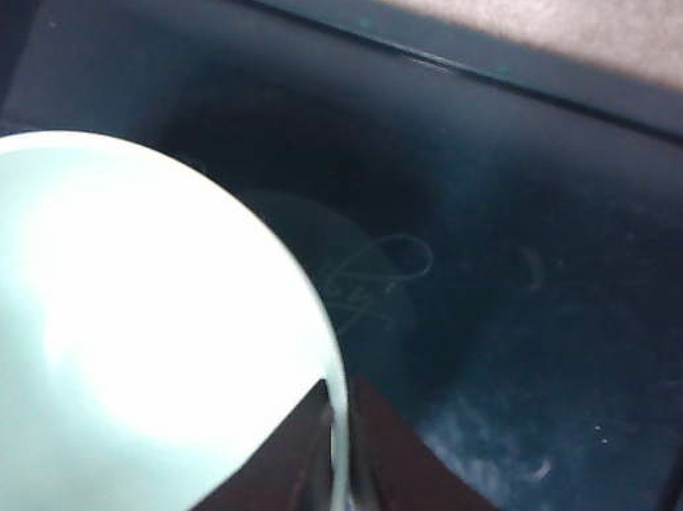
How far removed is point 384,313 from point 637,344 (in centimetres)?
6.4

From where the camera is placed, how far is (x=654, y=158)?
0.150 metres

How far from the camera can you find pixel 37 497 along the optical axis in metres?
0.158

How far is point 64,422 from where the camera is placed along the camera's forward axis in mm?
169

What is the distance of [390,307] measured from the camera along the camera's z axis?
6.44 inches

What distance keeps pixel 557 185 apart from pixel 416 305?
4.8cm

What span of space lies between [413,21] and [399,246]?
0.199 feet

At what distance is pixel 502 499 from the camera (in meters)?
0.157

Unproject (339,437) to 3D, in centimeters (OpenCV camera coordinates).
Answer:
(0.0, 3.2, 10.6)

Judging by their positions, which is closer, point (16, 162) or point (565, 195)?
point (16, 162)

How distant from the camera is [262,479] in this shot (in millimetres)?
83

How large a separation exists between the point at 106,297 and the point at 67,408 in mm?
33

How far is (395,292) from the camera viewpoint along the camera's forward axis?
0.163 meters

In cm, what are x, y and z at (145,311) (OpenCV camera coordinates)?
(-5.6, 1.6, 17.1)

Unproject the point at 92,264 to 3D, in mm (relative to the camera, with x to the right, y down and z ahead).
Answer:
(-69, 3, 166)

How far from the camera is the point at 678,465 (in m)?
0.148

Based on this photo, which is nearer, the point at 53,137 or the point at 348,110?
the point at 53,137

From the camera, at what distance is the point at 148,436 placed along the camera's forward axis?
0.170m

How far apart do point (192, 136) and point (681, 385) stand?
147mm

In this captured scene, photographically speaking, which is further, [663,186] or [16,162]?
[663,186]
